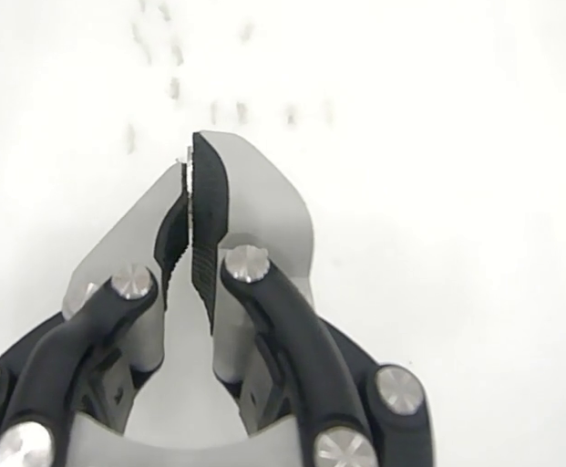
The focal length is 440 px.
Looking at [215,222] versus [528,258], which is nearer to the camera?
[215,222]

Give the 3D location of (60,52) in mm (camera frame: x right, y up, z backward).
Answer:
(-75, 63, -135)

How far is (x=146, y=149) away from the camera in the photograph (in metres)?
0.139

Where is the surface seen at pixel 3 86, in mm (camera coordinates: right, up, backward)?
(-96, 51, -132)

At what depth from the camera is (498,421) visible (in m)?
0.156

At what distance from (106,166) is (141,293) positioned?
0.071m

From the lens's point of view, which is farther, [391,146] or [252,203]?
[391,146]

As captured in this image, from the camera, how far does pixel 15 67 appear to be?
133 mm

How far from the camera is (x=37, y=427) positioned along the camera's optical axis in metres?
0.059

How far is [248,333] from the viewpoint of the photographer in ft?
0.282

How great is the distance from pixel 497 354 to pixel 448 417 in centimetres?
2.4

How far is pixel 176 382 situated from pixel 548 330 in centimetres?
11.4

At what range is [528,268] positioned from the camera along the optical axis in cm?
15.8

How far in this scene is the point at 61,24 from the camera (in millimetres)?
135

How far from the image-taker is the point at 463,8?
0.516 feet

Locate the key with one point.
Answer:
(183, 169)

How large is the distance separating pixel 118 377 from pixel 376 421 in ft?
0.145

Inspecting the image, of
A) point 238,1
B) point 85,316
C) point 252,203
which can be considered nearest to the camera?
point 85,316
